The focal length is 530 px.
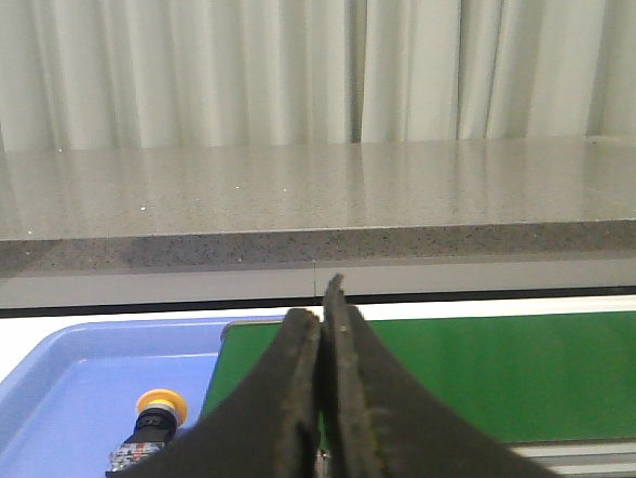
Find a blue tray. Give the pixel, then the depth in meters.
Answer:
(51, 416), 0.437 meters

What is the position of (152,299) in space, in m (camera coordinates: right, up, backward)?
(-0.189, -0.068, -0.614)

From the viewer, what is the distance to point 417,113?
1.171m

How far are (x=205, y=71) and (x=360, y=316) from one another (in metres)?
1.092

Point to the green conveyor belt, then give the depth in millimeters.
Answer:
(494, 373), 368 millimeters

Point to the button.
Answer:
[149,426]

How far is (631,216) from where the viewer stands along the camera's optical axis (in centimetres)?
60.0

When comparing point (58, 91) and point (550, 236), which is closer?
point (550, 236)

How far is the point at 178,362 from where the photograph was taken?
1.659ft

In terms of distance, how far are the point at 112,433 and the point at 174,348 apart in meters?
0.108

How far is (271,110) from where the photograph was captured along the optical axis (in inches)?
44.89

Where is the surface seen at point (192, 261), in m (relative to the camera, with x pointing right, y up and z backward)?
(-0.139, -0.024, -0.596)

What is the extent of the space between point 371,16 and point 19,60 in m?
0.726

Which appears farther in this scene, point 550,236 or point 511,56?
point 511,56

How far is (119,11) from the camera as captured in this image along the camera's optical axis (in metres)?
1.064

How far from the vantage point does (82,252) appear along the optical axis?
0.586m

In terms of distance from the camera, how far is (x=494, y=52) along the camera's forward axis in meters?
1.126

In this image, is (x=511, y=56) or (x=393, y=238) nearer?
(x=393, y=238)

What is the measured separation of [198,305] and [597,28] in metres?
1.043

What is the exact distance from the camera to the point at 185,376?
0.485 meters
